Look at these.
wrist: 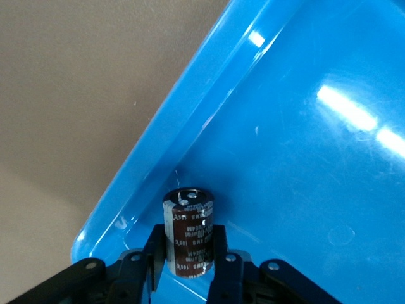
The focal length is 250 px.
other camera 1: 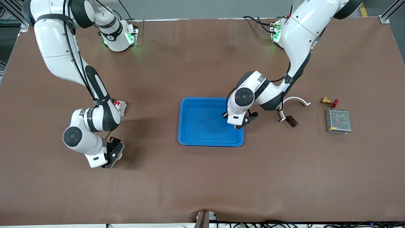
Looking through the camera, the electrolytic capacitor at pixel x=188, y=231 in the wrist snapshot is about 5.3 in away.
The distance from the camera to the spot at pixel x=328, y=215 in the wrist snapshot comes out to 6.0 in.
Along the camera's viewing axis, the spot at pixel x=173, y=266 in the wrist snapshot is 5.6 in out.
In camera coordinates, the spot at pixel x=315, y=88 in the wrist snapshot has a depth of 5.1 in.
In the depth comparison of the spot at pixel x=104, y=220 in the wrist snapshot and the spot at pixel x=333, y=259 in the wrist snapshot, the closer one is the spot at pixel x=104, y=220 in the wrist snapshot.
